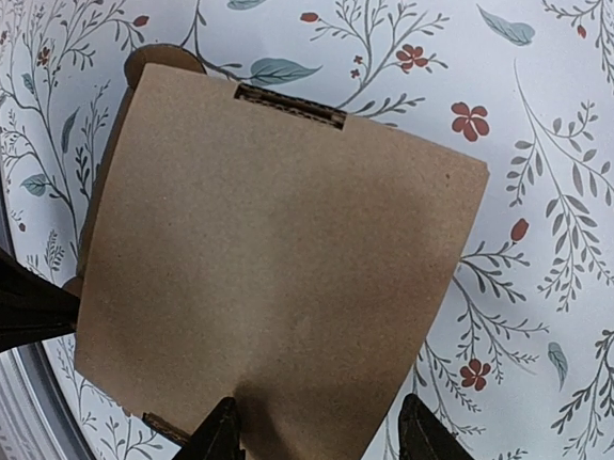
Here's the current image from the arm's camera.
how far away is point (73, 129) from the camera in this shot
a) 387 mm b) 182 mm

b

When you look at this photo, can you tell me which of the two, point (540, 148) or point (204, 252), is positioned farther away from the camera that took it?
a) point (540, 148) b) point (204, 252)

a

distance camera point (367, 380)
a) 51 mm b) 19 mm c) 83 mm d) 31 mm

c

